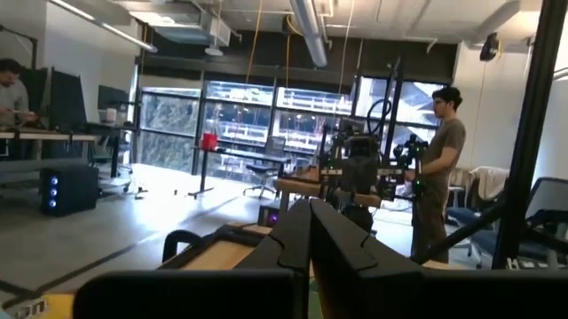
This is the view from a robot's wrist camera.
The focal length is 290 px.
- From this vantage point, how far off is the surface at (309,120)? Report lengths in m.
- approximately 4.82 m
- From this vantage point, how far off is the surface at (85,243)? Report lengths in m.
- approximately 2.51 m
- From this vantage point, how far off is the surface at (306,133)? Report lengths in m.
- approximately 4.82 m
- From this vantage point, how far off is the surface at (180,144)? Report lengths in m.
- approximately 5.17 m
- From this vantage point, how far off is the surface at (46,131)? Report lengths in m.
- approximately 3.08 m
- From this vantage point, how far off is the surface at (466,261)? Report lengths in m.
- approximately 3.15 m
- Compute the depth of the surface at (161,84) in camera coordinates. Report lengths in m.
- approximately 5.27 m
